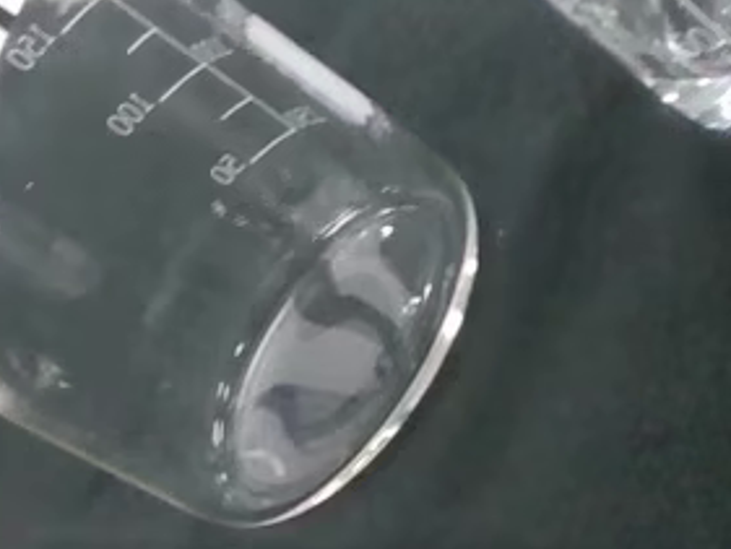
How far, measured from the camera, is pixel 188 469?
216 millimetres

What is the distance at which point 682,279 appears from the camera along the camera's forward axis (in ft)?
0.584

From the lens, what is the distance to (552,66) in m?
0.232

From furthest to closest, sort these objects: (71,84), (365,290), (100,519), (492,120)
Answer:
1. (100,519)
2. (492,120)
3. (365,290)
4. (71,84)

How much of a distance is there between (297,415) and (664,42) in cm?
7.5

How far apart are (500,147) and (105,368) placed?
0.217 feet

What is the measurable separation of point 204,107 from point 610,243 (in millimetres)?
54

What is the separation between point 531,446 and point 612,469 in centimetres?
1.6

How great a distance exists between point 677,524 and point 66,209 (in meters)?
0.085

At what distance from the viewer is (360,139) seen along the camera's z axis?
21.6 centimetres

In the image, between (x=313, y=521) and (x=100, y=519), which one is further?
(x=100, y=519)

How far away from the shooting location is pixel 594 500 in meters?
0.168

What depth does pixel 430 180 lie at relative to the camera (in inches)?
8.71

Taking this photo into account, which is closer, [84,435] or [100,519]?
[84,435]

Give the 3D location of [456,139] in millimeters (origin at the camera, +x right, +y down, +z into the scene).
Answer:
(14, -21, 242)

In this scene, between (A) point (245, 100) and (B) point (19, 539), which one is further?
(B) point (19, 539)

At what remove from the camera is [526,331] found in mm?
197

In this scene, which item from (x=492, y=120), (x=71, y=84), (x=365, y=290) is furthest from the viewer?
(x=492, y=120)

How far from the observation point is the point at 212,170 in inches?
8.09

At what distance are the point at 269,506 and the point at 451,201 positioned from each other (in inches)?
1.93

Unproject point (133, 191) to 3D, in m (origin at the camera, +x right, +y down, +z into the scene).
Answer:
(-0.029, -0.010, 0.201)

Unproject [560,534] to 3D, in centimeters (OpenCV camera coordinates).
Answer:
(2.1, 2.8, 16.9)

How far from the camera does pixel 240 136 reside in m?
0.207
